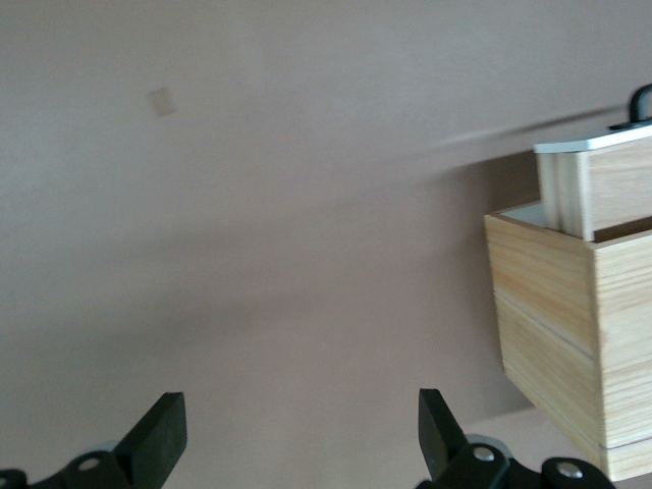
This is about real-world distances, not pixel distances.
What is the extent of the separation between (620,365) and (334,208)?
0.35m

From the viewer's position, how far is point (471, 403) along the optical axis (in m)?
0.61

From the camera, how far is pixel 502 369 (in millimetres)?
599

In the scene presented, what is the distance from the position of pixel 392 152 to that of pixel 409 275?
0.552 feet

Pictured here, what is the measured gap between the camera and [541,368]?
481mm

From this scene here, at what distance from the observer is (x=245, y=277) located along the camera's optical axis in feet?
1.71

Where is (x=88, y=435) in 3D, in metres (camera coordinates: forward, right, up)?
(0.553, -0.341, -0.264)

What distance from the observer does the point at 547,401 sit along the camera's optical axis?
483 millimetres

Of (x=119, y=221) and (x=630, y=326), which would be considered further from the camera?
(x=119, y=221)

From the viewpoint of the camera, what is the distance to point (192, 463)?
1.907 ft

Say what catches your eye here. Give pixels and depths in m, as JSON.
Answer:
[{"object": "drawer", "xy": [600, 183], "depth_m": 0.377}]

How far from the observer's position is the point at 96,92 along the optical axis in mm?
451

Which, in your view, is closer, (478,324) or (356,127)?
(356,127)

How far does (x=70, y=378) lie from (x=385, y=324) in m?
0.44

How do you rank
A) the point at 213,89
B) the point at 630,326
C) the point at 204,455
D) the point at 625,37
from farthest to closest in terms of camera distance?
the point at 204,455
the point at 625,37
the point at 213,89
the point at 630,326

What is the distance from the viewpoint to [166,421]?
5.22 inches

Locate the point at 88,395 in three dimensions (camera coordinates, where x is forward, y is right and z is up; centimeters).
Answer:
(53.9, -33.2, -20.2)

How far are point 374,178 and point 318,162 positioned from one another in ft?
0.25
